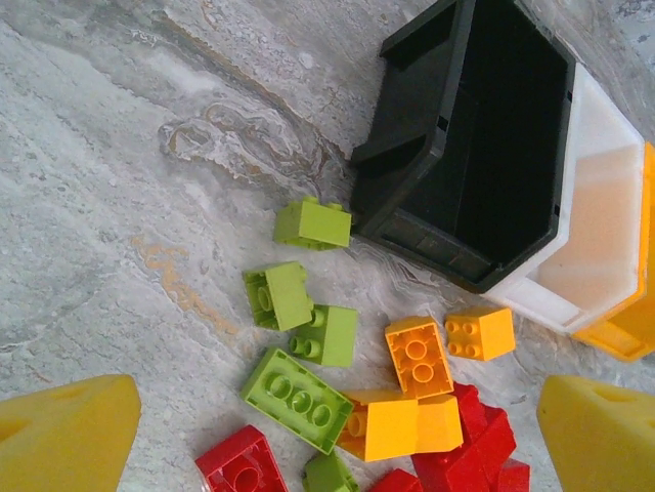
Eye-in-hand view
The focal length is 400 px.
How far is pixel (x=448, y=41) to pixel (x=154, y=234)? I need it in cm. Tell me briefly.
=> ~19.2 cm
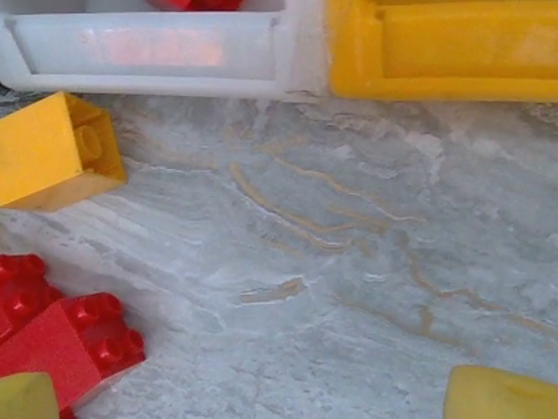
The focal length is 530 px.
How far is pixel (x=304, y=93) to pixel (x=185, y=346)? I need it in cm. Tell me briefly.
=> ~10.4 cm
